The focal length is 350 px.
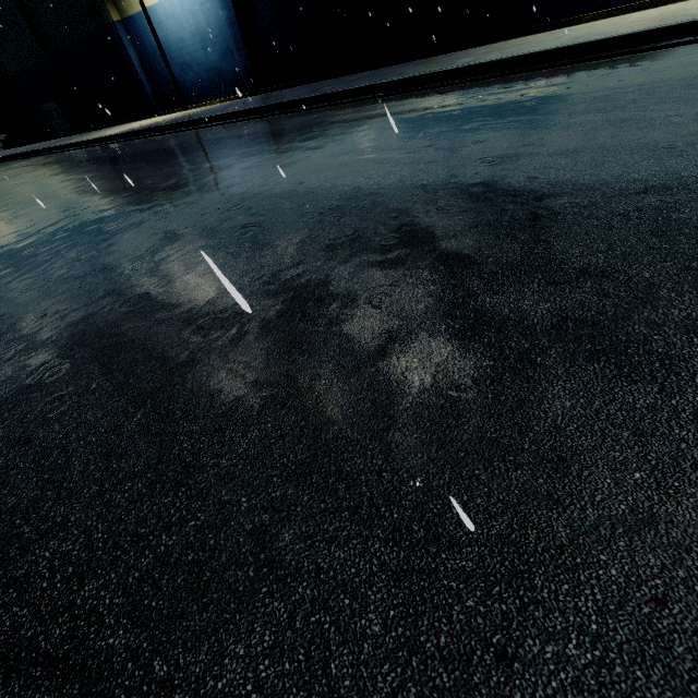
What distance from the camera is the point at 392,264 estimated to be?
237cm

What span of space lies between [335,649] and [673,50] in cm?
954

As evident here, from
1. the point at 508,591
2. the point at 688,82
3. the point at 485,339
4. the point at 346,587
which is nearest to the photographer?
the point at 508,591

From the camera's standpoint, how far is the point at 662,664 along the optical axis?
30.6 inches

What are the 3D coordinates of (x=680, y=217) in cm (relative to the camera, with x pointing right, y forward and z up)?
(199, 210, 79)

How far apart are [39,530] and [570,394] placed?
2.12 meters

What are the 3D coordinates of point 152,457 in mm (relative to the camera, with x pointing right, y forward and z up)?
(-858, 1521, -473)

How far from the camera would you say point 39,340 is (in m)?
2.58

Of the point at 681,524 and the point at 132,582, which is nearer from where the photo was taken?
the point at 681,524

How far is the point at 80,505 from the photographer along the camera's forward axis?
141 cm

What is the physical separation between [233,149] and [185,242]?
5102mm

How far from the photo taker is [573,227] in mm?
2260

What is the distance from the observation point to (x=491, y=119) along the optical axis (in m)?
4.89

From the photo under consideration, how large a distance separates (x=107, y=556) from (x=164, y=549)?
0.70 feet

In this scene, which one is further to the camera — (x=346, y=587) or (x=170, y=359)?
(x=170, y=359)

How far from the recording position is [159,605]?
1071mm

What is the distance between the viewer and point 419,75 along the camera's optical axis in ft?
28.3

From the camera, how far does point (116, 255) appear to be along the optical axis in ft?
12.2

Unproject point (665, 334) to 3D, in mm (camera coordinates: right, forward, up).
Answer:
(1327, 1462, 62)

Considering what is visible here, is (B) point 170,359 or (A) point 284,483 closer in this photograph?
(A) point 284,483

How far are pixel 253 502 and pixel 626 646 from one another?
110 centimetres

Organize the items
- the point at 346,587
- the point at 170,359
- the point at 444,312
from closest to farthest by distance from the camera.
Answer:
the point at 346,587
the point at 444,312
the point at 170,359

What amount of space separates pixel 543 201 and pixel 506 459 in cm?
227
